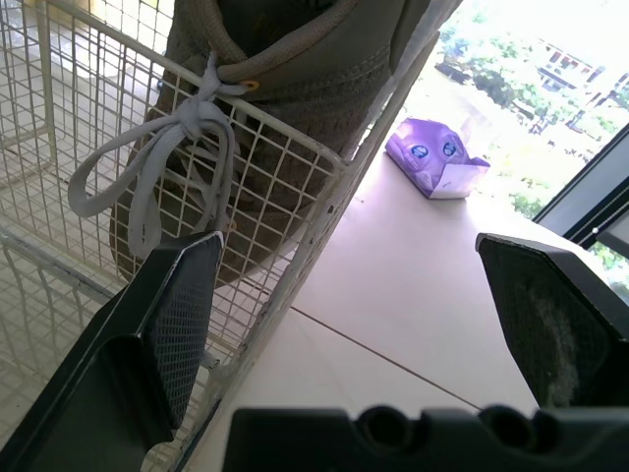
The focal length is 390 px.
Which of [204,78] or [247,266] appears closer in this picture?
[204,78]

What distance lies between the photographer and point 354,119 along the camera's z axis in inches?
5.71

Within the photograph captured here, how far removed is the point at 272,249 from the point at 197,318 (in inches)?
3.62

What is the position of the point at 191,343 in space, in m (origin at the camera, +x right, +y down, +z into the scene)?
(-0.026, 0.022, 0.078)

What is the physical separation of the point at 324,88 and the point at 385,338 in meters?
0.25

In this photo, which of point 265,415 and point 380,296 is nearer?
point 265,415

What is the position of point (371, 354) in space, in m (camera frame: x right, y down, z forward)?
(0.045, 0.097, 0.312)

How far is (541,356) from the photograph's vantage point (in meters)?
0.07

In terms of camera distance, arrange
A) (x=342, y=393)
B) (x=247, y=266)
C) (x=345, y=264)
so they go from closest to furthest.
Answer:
(x=247, y=266), (x=342, y=393), (x=345, y=264)

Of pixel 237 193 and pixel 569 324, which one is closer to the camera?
pixel 569 324

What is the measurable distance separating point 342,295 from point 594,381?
289 mm

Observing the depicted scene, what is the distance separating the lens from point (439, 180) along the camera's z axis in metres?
0.47

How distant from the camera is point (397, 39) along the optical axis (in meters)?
0.13

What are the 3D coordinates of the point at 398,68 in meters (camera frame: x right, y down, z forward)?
(0.030, -0.062, 0.143)

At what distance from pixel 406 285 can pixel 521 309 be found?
0.32 meters

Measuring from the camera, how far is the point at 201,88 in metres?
0.12

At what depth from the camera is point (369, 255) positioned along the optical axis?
0.41 metres

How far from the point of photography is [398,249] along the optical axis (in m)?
0.45

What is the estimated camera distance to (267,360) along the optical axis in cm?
27.4

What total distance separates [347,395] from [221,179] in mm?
203

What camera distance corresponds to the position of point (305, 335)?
302 mm

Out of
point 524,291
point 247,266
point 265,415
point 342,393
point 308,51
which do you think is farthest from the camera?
point 342,393

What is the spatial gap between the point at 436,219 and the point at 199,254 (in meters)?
0.49
